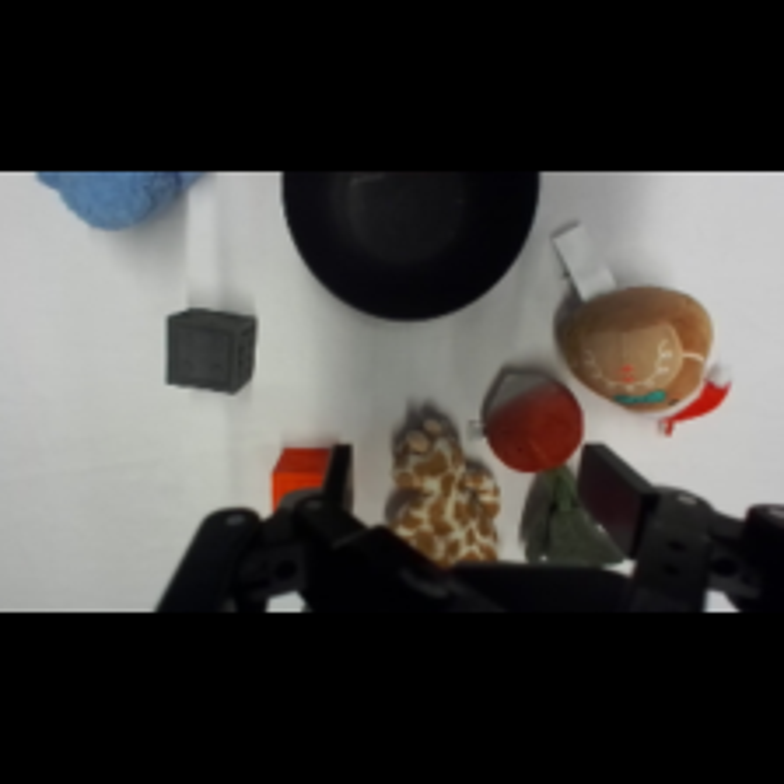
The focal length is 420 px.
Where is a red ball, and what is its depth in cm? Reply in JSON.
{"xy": [530, 418], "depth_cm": 33.2}
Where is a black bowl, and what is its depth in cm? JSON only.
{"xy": [411, 236], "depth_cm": 35.5}
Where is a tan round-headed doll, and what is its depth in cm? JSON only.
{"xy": [635, 344], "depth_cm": 30.5}
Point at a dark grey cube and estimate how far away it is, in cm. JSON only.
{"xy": [211, 348], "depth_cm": 33.1}
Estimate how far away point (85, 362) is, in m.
0.382
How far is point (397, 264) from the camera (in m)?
0.361
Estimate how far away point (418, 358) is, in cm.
38.6
